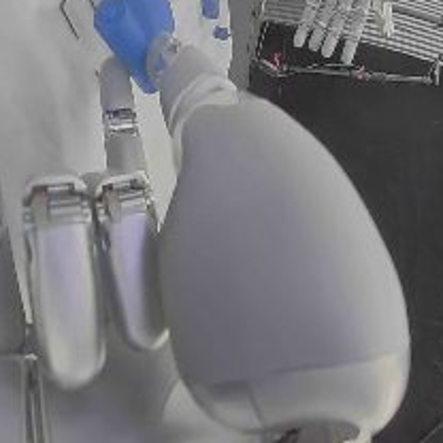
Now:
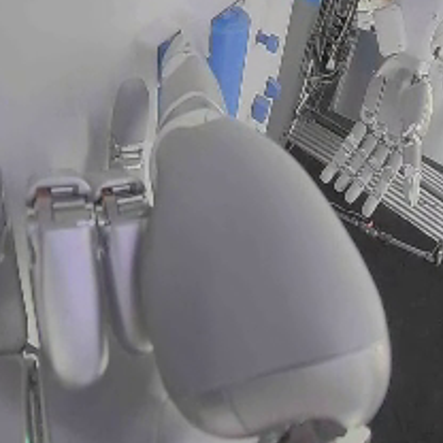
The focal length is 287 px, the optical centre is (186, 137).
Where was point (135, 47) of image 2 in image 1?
[40, 16]
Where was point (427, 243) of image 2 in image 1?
[421, 67]
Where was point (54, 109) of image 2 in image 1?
out of view
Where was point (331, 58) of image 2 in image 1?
out of view
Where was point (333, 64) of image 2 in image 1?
out of view
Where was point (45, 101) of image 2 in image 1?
out of view
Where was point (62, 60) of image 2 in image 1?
out of view
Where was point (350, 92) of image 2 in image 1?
out of view
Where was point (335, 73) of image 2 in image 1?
out of view
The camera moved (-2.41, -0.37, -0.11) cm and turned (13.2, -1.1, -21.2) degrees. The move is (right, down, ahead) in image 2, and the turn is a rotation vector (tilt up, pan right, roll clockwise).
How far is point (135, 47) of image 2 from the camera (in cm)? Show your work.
In image 1: (40, 16)
Lens distortion: too large to triangulate
Depth ~ 13.2 cm
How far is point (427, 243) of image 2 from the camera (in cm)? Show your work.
In image 1: (421, 67)
Lens distortion: too large to triangulate
Depth ~ 83.4 cm
